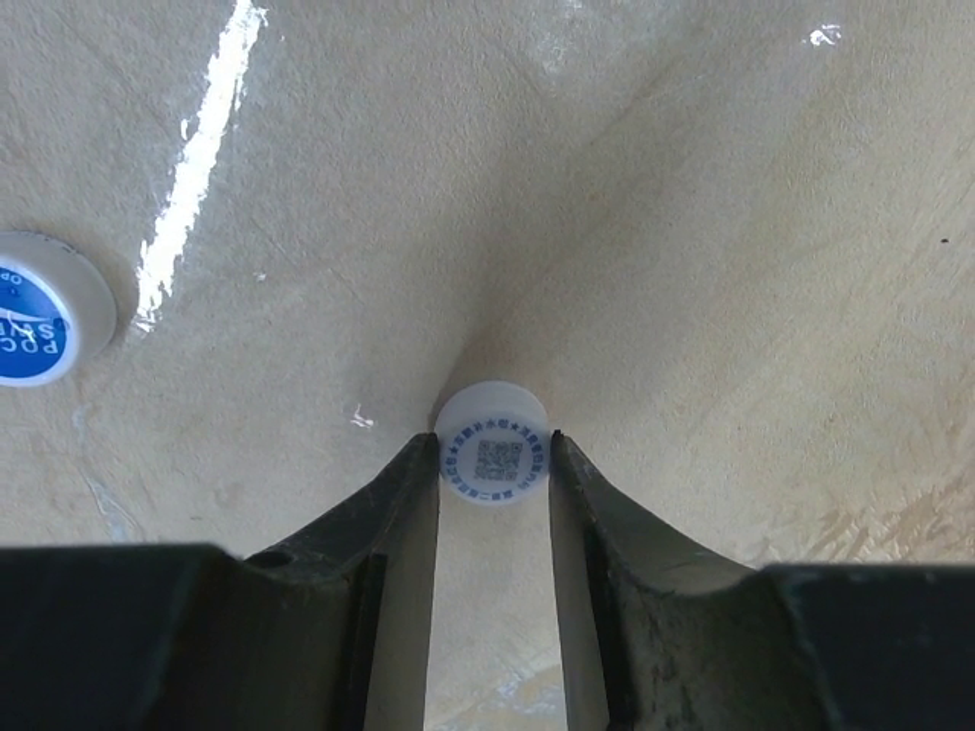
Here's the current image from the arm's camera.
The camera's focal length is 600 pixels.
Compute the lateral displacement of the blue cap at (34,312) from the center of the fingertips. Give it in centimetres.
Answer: 9.2 centimetres to the left to line up with the blue cap at (34,312).
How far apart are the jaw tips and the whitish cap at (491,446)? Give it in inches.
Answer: I estimate 0.2 inches.
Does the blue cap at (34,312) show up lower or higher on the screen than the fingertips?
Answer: The blue cap at (34,312) is higher in the 2D image.
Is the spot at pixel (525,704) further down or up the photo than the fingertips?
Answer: In the photo, the spot at pixel (525,704) appears further down.
